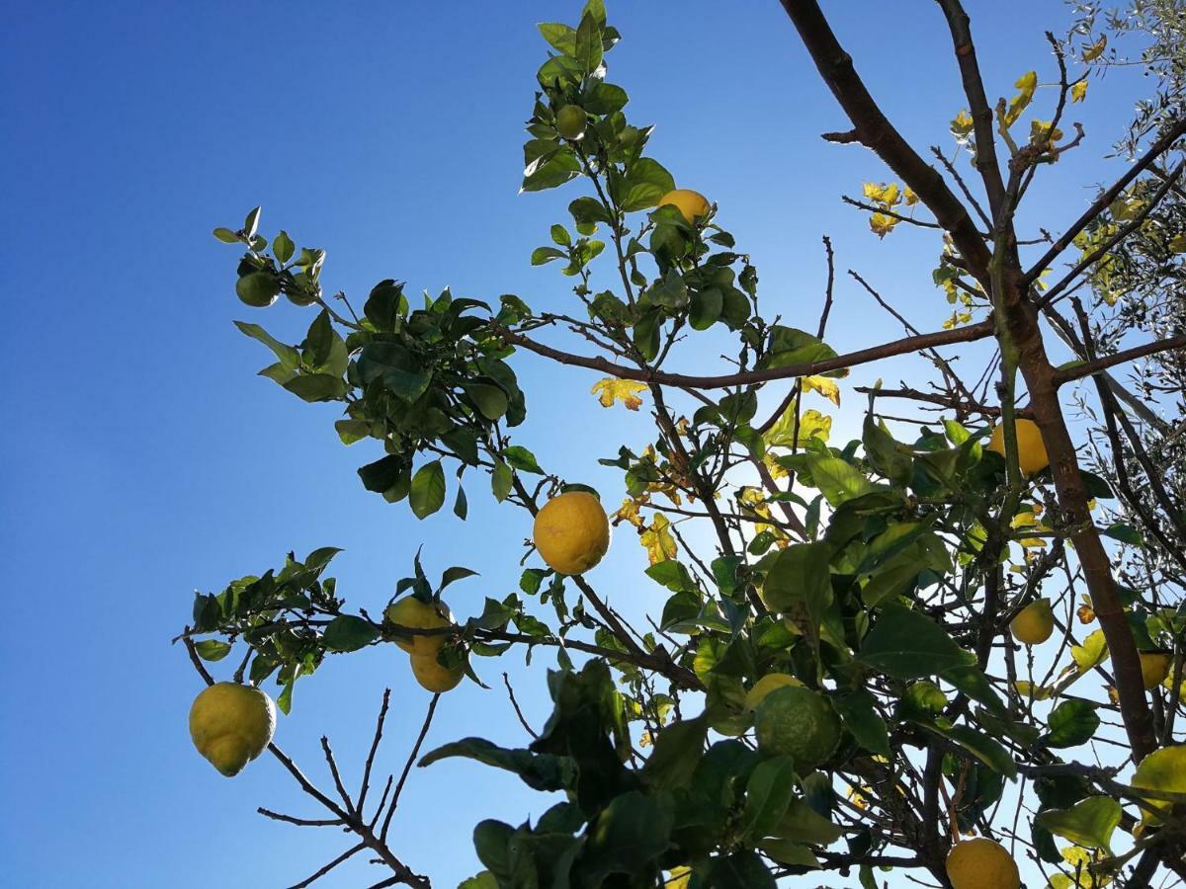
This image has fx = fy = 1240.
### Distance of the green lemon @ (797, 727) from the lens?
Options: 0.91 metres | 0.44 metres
0.91 metres

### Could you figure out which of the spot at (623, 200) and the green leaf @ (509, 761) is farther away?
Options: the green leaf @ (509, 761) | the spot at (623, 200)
the spot at (623, 200)

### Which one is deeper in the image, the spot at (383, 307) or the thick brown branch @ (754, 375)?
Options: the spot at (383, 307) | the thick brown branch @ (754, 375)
the spot at (383, 307)

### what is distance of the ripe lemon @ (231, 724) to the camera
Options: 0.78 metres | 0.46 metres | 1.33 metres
1.33 metres

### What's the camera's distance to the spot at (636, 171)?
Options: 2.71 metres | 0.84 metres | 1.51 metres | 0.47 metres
1.51 metres

